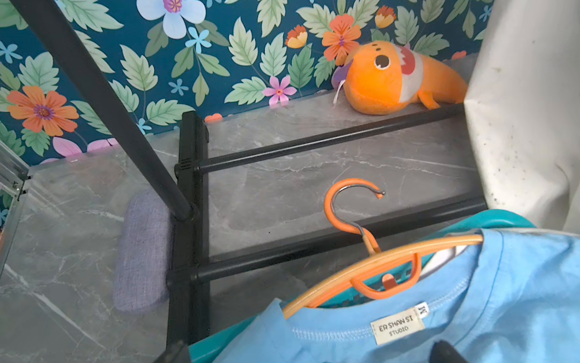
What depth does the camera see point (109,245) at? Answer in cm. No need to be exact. About 44 cm
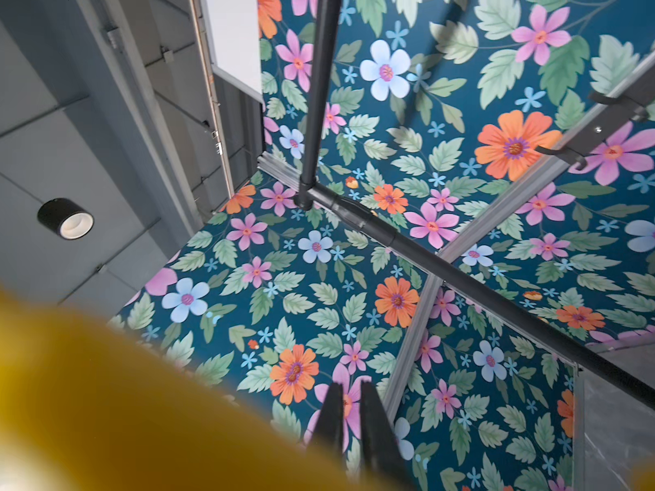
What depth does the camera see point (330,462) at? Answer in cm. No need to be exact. About 6 cm
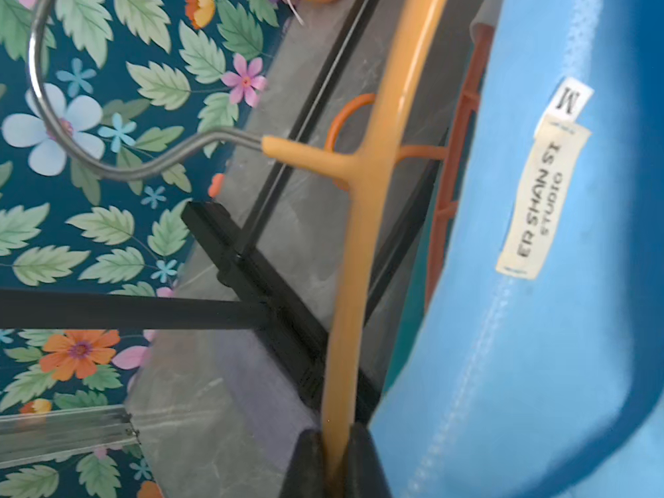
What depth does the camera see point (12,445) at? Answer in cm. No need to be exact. About 55 cm
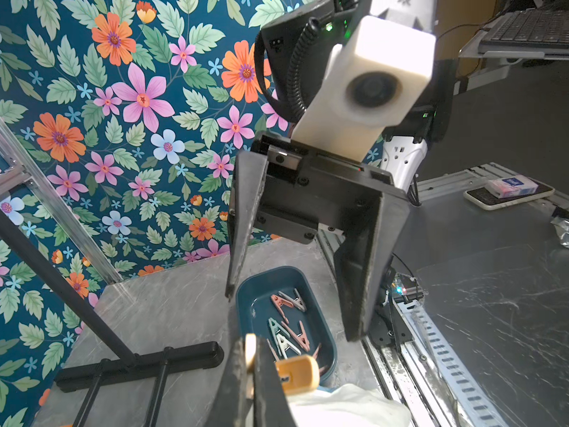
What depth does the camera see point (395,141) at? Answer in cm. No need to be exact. About 45 cm
